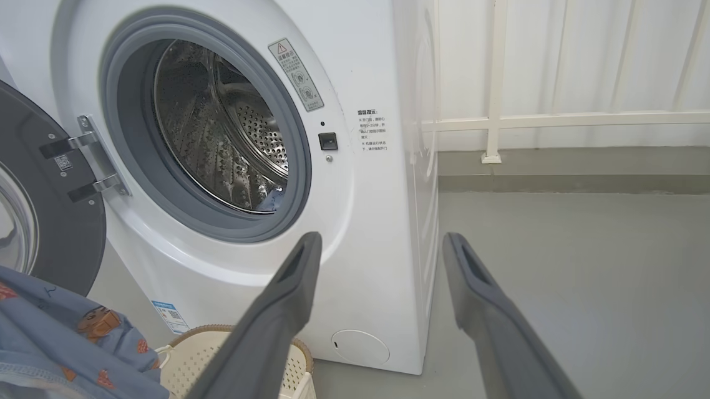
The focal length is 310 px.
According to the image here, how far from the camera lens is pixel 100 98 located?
0.433 m

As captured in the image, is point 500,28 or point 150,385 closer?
point 150,385

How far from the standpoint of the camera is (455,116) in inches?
41.59

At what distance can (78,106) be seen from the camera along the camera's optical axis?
452 millimetres

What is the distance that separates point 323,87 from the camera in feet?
1.084

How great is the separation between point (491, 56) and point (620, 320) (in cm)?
78.6

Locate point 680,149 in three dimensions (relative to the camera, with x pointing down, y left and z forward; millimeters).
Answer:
(-172, -1117, 942)

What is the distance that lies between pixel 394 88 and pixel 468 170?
833 millimetres

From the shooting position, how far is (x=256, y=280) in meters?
0.522

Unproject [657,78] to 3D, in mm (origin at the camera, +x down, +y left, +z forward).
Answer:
(-372, -927, 841)

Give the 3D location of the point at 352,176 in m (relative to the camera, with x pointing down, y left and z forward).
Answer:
(-0.028, 0.002, 0.367)

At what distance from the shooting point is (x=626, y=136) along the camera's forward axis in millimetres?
980

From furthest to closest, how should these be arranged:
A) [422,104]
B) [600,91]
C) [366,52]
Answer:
[600,91] → [422,104] → [366,52]

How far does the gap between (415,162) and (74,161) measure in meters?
0.490

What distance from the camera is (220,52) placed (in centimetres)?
34.2

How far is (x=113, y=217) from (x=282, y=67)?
16.99 inches

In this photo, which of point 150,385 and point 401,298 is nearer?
point 150,385

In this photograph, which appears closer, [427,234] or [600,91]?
[427,234]

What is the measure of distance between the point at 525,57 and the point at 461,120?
0.269 m

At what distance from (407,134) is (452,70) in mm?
788

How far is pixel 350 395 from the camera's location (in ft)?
1.763

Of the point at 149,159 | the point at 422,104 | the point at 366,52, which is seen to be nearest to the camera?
the point at 366,52

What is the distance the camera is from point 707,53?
30.46 inches
